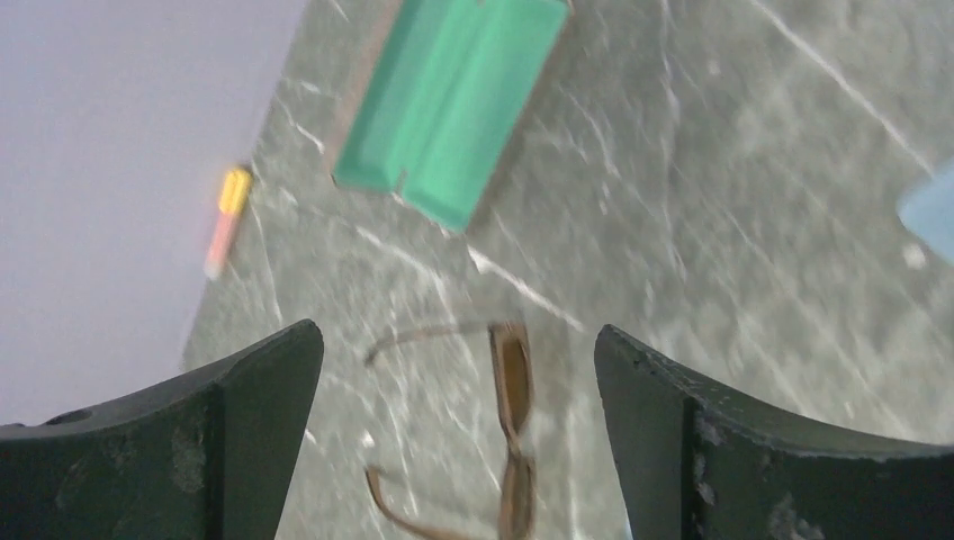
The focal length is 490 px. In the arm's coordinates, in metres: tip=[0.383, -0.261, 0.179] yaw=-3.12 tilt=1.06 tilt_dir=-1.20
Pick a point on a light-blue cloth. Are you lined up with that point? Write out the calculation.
Light-blue cloth: pixel (925, 208)
Spot straight below the gripper: (609, 321)
Offset right in the image: about 0.144 m
Offset up in the image: about 0.053 m
Image right, in the arm's axes = (cos(yaw), sin(yaw)) = (cos(-3.12), sin(-3.12)) = (-1.000, -0.022)
Image up, in the arm's axes = (-sin(yaw), cos(yaw)) = (0.022, -1.000)
Move = offset right * image right + offset up * image up = 0.144 * (-1.000, -0.022) + 0.053 * (0.022, -1.000) = (-0.143, -0.056) m
Target = tip + move = (0.383, -0.261) + (-0.143, -0.056) = (0.240, -0.317) m
Distance to move = sqrt((-0.143)^2 + (-0.056)^2) = 0.154 m
Lined up (within 0.02 m)? 0.154 >= 0.02, so no
